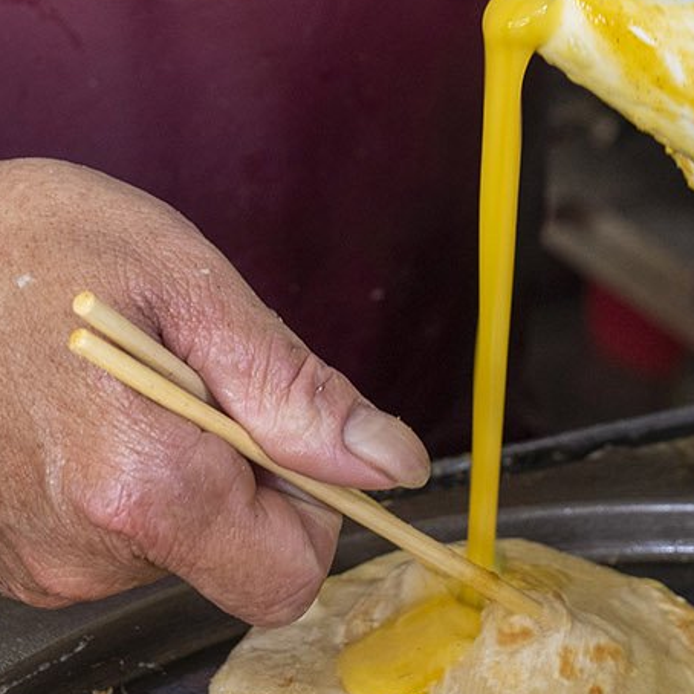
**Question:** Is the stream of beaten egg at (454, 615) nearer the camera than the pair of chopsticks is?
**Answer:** No

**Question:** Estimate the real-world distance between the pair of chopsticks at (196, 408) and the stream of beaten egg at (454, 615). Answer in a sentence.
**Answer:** The stream of beaten egg at (454, 615) lies at a distance from the pair of chopsticks at (196, 408) of about 13.4 cm.

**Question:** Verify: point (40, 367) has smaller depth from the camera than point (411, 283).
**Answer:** Yes

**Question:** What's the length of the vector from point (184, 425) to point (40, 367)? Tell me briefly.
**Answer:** As the crow flies, point (184, 425) to point (40, 367) is 3.3 cm.

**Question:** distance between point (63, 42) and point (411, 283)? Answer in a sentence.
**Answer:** The vector from point (63, 42) to point (411, 283) has a length of 15.0 cm.

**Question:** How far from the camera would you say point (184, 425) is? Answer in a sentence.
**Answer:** Relative to the camera, point (184, 425) sits at a depth of 67.3 cm.

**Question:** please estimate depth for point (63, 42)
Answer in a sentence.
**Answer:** From the viewpoint of this photo, point (63, 42) is 85.9 cm away.

